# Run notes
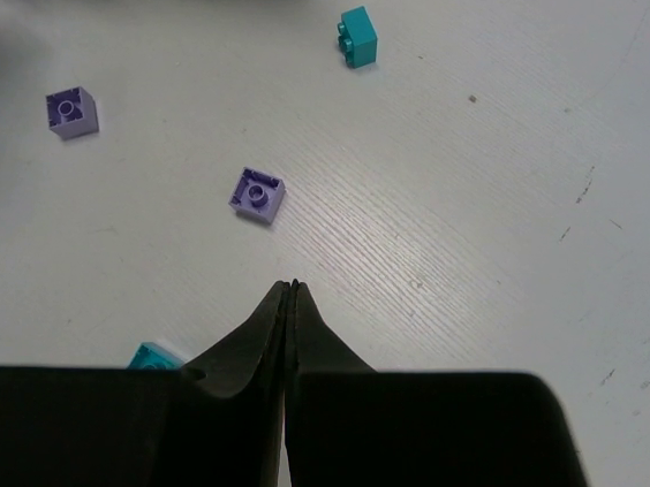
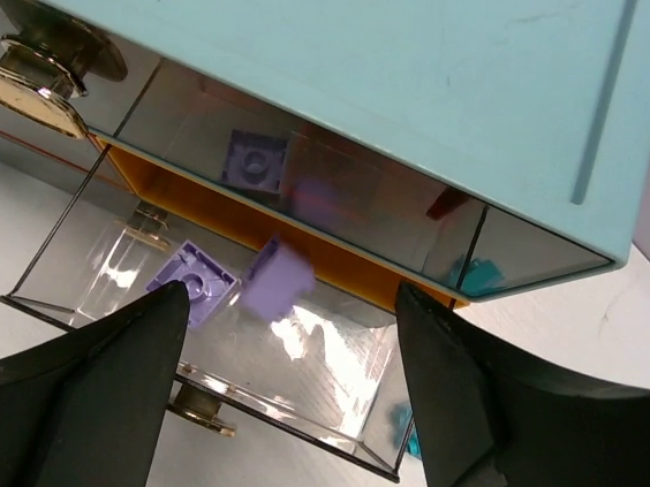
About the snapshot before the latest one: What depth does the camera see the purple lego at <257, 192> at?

Around 0.352 m.

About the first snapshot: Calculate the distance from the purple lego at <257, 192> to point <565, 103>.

Straight line: 0.255 m.

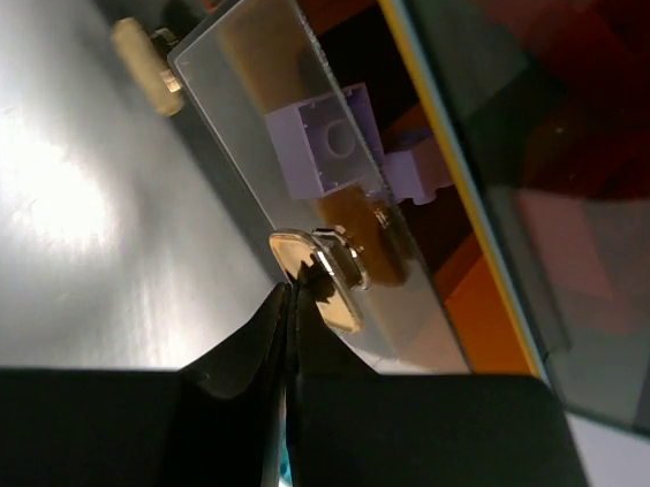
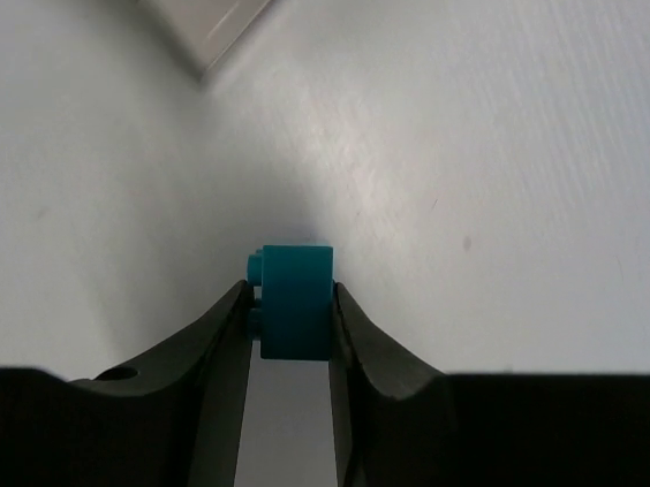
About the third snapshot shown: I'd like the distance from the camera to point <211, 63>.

0.151 m.

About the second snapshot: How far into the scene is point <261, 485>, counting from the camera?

Somewhere near 0.290 m.

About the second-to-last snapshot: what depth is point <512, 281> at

Around 0.134 m.

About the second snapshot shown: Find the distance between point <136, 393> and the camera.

Somewhere near 0.105 m.

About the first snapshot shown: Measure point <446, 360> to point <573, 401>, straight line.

approx 0.090 m

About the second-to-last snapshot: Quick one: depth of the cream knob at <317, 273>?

Close to 0.150 m.

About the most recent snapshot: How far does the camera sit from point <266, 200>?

It's roughly 0.165 m from the lens.

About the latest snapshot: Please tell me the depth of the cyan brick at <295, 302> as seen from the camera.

It's 0.122 m away.

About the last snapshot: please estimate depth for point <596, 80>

I'd estimate 0.169 m.

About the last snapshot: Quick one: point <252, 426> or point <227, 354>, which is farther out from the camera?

The more distant is point <252, 426>.

